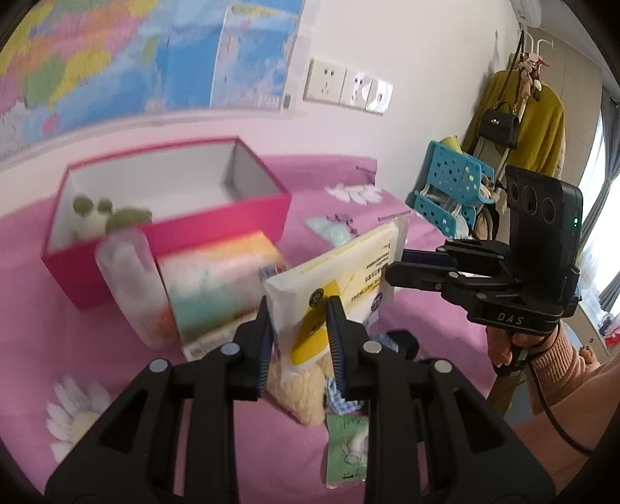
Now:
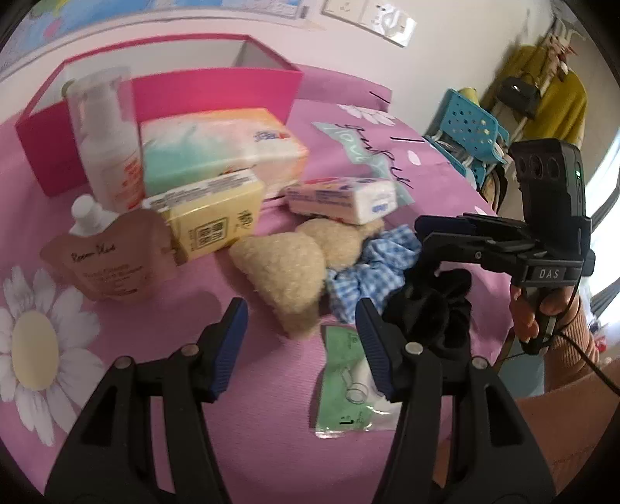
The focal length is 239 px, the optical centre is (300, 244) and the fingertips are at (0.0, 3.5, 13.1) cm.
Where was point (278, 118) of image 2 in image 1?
[274, 243]
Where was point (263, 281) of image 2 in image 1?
[283, 398]
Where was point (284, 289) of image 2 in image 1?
[298, 401]
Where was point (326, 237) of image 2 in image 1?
[322, 358]
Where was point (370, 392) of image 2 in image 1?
[362, 455]
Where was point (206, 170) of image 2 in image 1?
[225, 315]
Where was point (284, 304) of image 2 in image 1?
[299, 410]
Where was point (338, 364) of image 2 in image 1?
[338, 439]
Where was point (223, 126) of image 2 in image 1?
[231, 267]
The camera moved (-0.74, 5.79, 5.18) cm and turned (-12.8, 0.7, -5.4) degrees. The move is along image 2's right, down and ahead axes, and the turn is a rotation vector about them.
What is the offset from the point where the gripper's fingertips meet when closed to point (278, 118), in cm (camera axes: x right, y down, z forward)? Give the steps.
Same point in image 1: (274, 243)
Lens distortion: too large to triangulate
Depth by eye: about 23.9 cm
Right of the camera: about -2.4 cm
Down from the camera: about -14.0 cm
Offset = (right, down, depth) - fingertips = (-2.4, -14.0, 23.9) - (0.0, 3.5, 13.1) = (-2.4, -17.5, 10.8) cm
Between the fingers? no
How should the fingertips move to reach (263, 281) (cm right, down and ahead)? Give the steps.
Same point in image 1: (283, 398)
Lens distortion: too large to triangulate
Depth by eye: about 13.1 cm
Right of the camera = (x - centre x) * depth / focal length = (263 - 300) * 13.1 / 239 = -2.0 cm
Down from the camera = (y - centre y) * depth / focal length = (281 - 244) * 13.1 / 239 = 2.0 cm
Offset = (right, down, depth) - fingertips = (-2.0, 2.0, 13.1) - (0.0, 3.5, 13.1) = (-2.0, -1.5, 0.0) cm
Between the fingers? maybe
